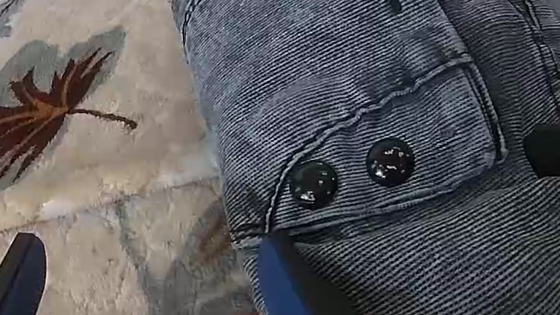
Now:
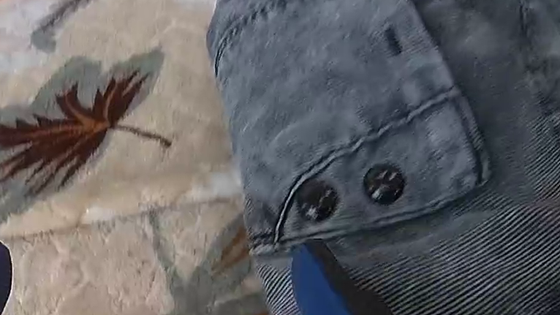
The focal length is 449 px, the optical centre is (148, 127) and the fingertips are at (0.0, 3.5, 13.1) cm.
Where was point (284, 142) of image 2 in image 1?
[270, 116]
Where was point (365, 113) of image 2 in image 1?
[363, 81]
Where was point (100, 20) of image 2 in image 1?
[57, 2]
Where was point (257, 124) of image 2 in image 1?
[235, 96]
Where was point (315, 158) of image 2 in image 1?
[308, 134]
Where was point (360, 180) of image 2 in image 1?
[362, 158]
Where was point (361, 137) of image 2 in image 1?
[360, 109]
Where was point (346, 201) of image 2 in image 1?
[348, 183]
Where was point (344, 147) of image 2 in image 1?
[341, 120]
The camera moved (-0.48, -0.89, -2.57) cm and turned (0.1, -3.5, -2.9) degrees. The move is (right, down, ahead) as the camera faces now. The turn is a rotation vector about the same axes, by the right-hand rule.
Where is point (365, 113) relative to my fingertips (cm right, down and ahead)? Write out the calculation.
Same point in image 1: (363, 81)
Lens distortion: too large to triangulate
Estimated depth: about 14.5 cm
Right of the camera: about 7.7 cm
Down from the camera: about -0.5 cm
Offset = (right, down, depth) - fingertips = (7.7, -0.5, 14.5) - (0.0, 3.5, 13.1) = (7.7, -4.0, 1.4) cm
Is that point where the fingertips would close? no
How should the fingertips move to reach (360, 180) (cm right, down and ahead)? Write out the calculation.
Same point in image 1: (362, 158)
Lens distortion: too large to triangulate
Estimated depth: about 13.8 cm
Right of the camera: about 7.1 cm
Down from the camera: about 1.8 cm
Offset = (right, down, depth) - fingertips = (7.1, 1.8, 13.8) - (0.0, 3.5, 13.1) = (7.1, -1.7, 0.7) cm
Is that point where the fingertips would close? no
